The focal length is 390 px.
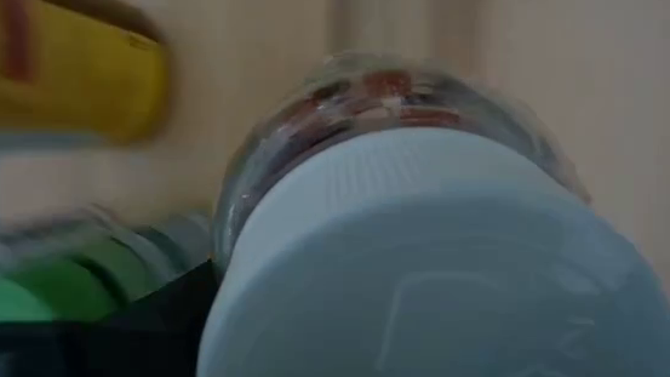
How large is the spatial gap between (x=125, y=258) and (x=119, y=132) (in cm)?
8.0

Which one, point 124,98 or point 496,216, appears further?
point 124,98

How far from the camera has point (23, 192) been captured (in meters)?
0.213

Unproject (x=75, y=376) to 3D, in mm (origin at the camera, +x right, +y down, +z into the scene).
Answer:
(-24, 17, 36)

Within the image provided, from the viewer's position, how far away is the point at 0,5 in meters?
0.129

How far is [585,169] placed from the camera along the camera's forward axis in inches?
7.45

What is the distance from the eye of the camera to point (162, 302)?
2.58 inches

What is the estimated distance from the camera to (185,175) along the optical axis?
19.2 centimetres

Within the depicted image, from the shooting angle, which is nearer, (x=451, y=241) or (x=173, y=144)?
(x=451, y=241)

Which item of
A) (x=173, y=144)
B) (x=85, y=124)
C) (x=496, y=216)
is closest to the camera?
(x=496, y=216)

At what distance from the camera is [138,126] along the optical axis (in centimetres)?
18.9

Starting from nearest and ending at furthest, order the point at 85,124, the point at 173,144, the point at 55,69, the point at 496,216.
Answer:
the point at 496,216 → the point at 55,69 → the point at 85,124 → the point at 173,144

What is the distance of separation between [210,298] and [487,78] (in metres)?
0.176

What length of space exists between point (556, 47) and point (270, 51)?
0.449 ft

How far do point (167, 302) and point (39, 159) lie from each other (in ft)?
0.643

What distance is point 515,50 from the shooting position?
7.45 inches

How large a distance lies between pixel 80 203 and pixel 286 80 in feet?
0.422

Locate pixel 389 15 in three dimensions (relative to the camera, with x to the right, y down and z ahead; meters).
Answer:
(0.028, -0.090, 0.200)

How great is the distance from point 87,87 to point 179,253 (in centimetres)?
7.7

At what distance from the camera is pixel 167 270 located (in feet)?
0.475

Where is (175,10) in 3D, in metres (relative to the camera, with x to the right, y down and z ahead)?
(-0.075, -0.084, 0.185)

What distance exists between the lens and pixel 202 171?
190 millimetres

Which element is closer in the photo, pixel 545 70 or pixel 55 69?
pixel 55 69
